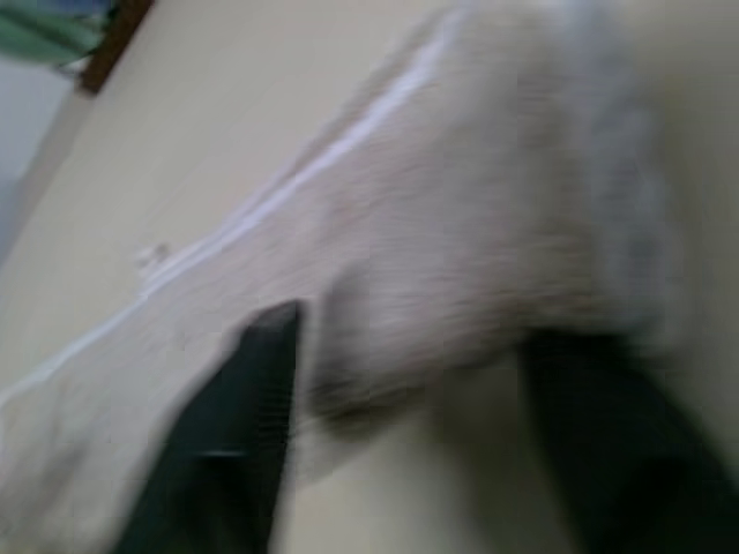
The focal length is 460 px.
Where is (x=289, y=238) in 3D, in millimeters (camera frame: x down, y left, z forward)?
(-12, 23, 139)

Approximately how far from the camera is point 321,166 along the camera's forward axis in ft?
0.455

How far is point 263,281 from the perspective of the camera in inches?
5.69

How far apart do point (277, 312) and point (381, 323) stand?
2.1 centimetres

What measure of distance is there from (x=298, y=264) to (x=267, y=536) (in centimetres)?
7.3

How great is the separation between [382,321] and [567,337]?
35 mm

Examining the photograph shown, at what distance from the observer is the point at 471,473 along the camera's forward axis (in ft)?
0.266

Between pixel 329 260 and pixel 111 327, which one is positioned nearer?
pixel 329 260

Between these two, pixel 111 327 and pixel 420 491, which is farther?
pixel 111 327

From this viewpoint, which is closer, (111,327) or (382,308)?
(382,308)

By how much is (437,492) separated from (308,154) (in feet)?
0.351

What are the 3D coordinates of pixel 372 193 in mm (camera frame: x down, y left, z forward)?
(-21, -2, 114)

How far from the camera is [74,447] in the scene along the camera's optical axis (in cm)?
22.3

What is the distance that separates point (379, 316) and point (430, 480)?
0.106ft

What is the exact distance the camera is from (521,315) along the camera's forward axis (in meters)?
0.071

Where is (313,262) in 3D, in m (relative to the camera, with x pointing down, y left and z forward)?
(-0.004, 0.014, 0.124)

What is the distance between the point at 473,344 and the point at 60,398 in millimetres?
273

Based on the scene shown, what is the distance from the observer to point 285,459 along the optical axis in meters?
0.080

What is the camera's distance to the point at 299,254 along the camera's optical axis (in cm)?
13.2

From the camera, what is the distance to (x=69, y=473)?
0.708 feet

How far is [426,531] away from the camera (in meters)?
0.085
